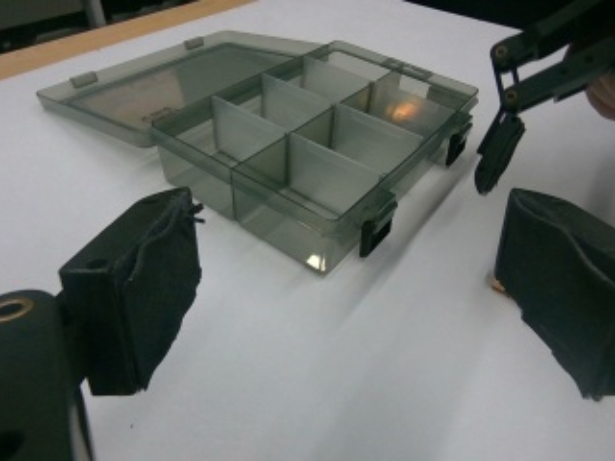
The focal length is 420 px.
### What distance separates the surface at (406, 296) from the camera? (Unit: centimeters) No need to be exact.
22 cm

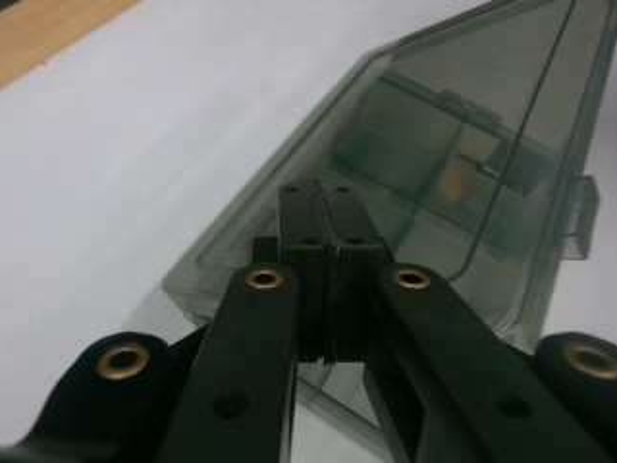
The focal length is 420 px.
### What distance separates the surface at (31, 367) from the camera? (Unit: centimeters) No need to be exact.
18 cm

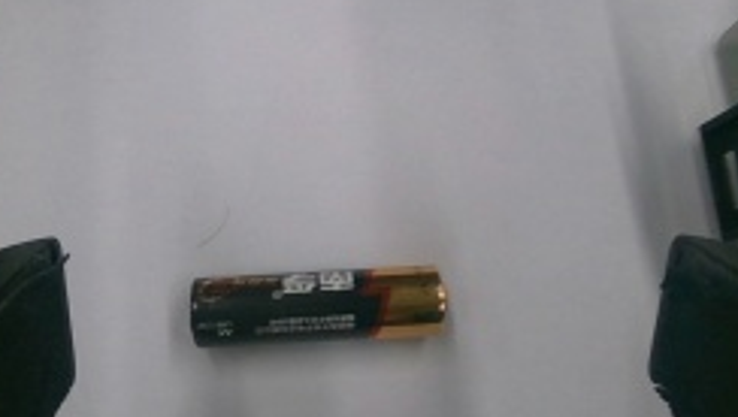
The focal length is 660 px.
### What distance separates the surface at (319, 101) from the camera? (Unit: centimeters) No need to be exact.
15 cm

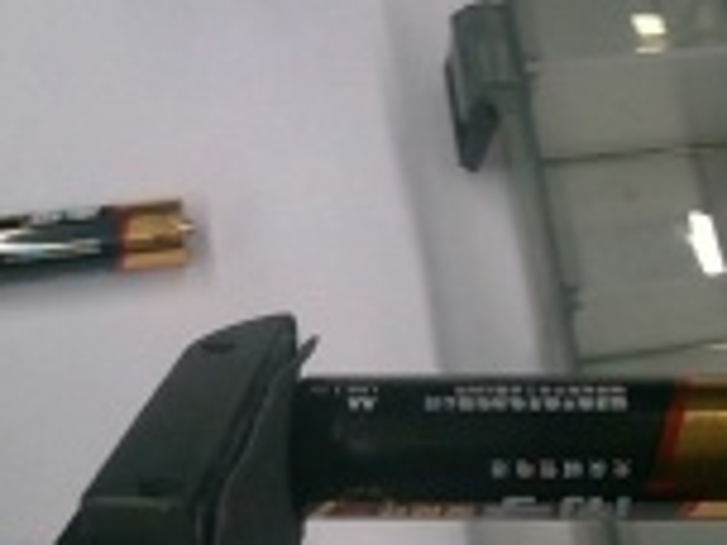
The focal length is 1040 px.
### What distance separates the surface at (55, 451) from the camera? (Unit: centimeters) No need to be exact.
22 cm

